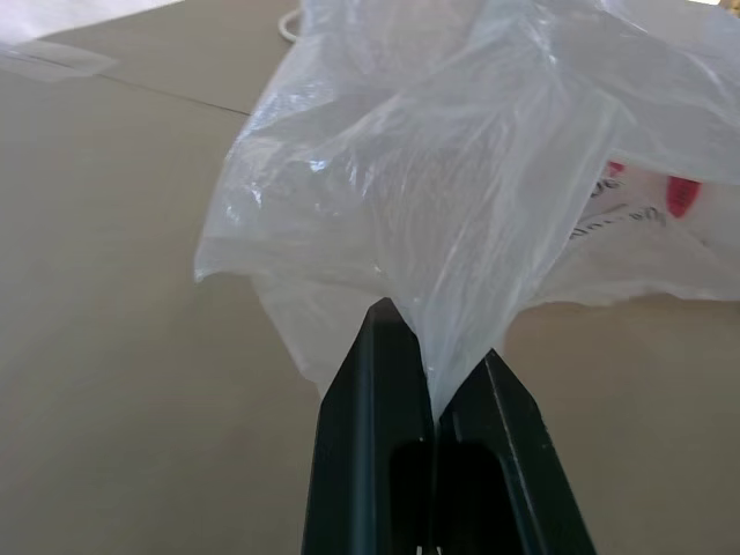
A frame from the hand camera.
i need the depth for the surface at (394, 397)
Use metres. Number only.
0.061
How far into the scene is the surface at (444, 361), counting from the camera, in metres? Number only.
0.068
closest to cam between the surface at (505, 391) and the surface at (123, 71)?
surface at (505, 391)
